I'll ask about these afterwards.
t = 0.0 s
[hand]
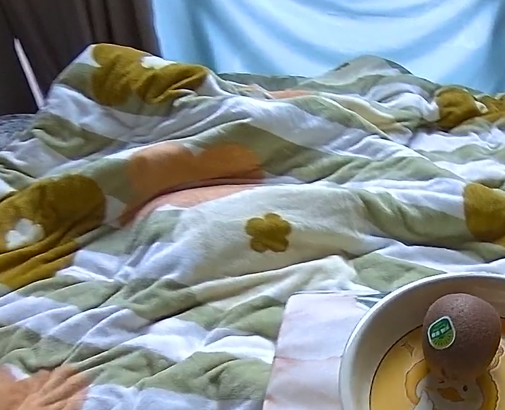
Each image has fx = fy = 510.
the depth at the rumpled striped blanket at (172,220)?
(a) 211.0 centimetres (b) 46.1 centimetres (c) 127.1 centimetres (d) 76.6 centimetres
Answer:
d
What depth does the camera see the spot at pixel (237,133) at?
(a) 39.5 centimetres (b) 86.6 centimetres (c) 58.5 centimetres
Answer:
b
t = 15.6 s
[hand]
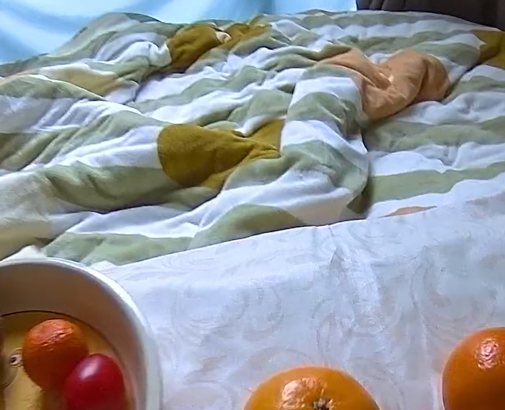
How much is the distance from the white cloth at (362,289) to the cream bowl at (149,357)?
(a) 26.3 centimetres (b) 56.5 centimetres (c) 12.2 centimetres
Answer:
c
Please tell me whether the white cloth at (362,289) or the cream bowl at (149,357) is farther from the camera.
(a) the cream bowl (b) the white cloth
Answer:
b
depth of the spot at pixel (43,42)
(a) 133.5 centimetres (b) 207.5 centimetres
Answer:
a
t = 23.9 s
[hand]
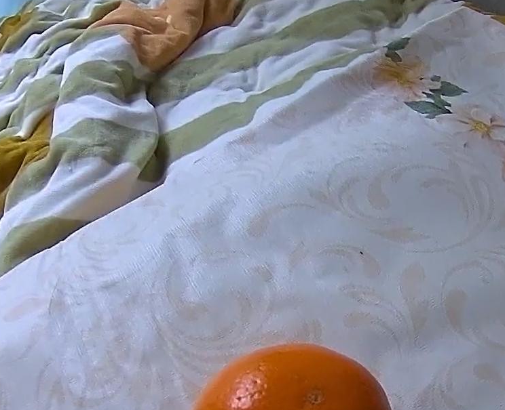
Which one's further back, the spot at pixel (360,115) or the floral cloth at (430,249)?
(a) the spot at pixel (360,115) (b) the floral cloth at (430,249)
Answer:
a
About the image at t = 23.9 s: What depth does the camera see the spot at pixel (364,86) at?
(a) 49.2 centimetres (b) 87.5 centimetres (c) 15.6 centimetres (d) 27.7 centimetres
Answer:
d
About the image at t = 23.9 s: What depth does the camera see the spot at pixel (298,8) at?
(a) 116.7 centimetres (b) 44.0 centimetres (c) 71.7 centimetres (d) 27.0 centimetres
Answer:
c
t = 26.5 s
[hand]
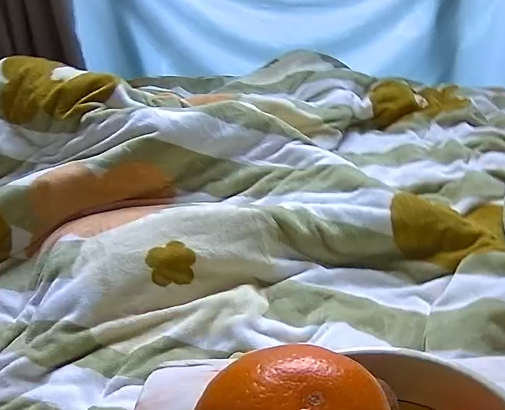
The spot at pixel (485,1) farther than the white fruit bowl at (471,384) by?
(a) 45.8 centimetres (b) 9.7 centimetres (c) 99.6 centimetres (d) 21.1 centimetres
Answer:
c
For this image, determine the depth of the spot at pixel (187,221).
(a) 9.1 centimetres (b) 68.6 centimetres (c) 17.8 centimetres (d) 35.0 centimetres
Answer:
b
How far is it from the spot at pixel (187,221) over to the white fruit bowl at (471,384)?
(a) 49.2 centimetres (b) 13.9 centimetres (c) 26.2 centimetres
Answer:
a
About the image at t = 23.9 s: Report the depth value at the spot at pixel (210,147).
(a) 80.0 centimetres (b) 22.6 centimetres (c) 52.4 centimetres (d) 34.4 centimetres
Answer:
c
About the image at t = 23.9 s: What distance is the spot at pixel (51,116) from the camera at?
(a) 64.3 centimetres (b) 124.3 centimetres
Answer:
a
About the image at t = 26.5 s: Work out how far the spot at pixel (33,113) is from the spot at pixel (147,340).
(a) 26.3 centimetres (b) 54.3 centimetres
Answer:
b
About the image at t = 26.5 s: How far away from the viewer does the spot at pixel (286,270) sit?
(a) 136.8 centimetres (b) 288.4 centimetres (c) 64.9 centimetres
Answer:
c
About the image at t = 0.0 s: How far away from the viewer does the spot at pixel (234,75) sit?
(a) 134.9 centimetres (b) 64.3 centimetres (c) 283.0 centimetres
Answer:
a
